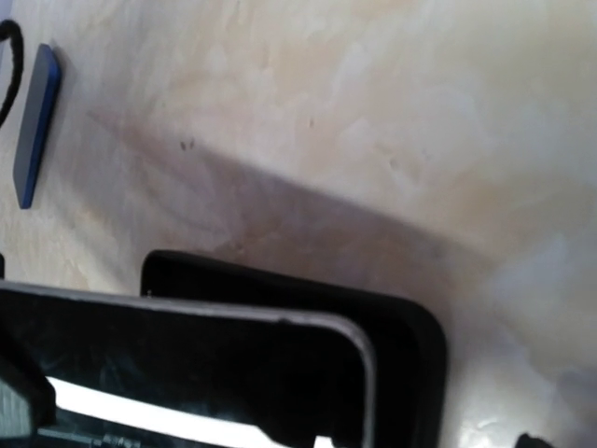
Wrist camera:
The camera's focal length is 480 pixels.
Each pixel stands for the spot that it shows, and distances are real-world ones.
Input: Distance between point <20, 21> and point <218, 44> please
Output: Roughly 47.0 centimetres.
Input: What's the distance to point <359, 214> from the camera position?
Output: I'd say 14.2 centimetres.
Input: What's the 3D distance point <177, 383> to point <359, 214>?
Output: Best guess: 7.1 centimetres.
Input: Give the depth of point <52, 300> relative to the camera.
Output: About 13.4 centimetres.
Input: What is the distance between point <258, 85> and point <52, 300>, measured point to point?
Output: Straight line: 10.6 centimetres.
